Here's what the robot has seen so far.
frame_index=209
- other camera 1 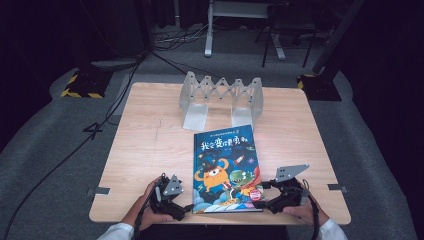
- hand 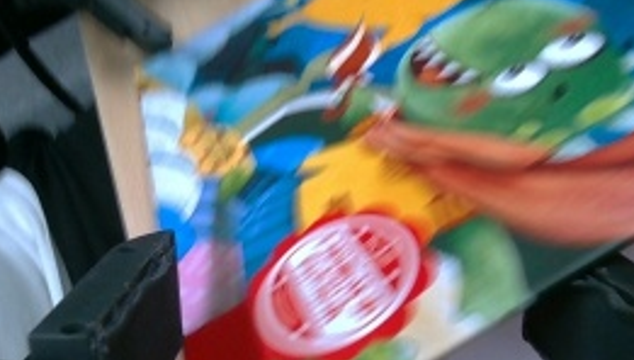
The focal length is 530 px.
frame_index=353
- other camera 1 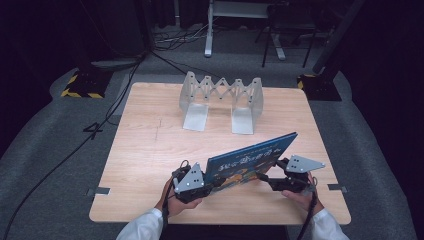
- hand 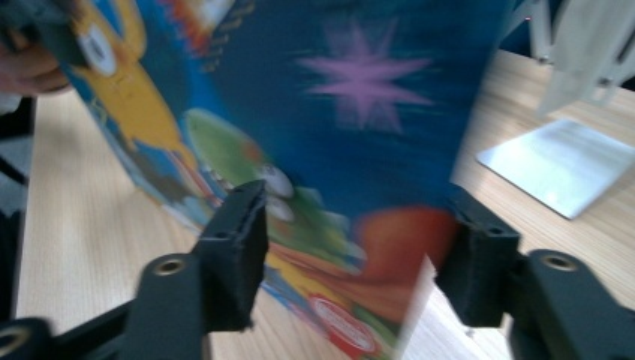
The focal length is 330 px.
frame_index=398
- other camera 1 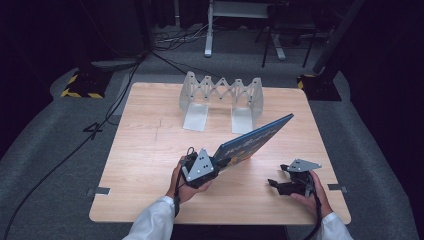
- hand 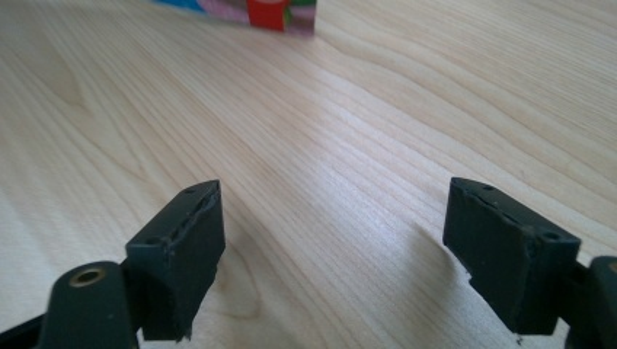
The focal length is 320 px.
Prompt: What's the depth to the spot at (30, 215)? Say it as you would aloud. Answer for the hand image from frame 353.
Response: ten inches

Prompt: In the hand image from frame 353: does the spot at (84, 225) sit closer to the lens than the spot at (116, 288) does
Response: no

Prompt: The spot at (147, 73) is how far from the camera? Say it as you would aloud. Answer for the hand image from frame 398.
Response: six inches

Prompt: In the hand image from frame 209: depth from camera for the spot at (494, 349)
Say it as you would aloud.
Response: five inches

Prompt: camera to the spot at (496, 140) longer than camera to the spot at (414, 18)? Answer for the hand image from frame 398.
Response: no

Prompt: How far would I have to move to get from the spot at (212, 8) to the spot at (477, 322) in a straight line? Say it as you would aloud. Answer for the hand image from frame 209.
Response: nine inches

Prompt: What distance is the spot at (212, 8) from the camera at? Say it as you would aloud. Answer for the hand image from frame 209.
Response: eleven inches

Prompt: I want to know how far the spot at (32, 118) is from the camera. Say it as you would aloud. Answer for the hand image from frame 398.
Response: five inches

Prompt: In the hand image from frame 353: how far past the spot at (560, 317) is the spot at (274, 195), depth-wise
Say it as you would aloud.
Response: two inches

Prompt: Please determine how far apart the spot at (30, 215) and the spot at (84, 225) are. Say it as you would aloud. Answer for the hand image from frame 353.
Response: two inches

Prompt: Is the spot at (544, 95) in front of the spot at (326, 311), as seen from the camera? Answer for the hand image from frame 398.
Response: no

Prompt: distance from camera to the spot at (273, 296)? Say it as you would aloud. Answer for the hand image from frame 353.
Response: seven inches

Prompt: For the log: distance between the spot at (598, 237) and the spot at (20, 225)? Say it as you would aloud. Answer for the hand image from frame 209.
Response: twelve inches

